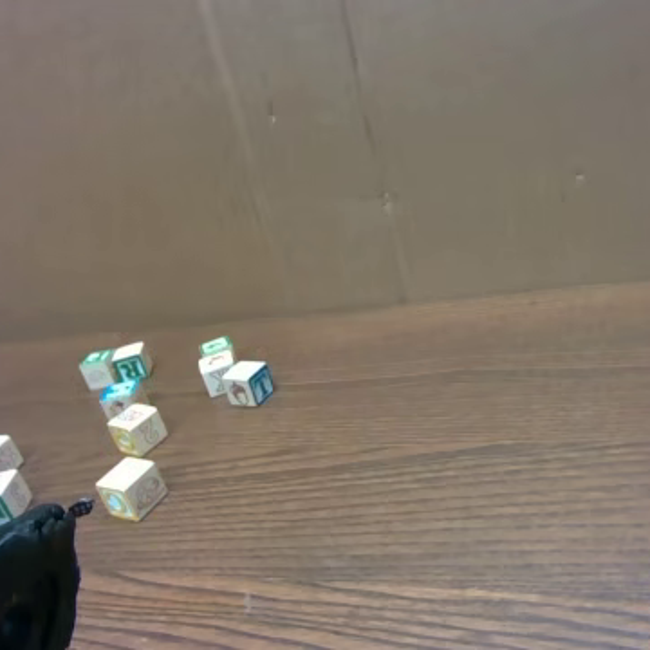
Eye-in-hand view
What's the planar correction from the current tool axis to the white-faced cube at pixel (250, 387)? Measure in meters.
The in-plane displacement from the gripper axis to the white-faced cube at pixel (250, 387) amounts to 0.118 meters left and 0.190 meters down.
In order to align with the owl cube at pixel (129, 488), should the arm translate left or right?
My answer: left.
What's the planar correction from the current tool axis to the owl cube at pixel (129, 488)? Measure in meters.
The alignment correction needed for the owl cube at pixel (129, 488) in the gripper frame is 0.175 meters left and 0.197 meters down.
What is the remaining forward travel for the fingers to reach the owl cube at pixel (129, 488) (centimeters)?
Still 24.2 centimeters.
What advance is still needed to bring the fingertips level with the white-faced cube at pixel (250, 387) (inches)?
The white-faced cube at pixel (250, 387) is 14.4 inches ahead.
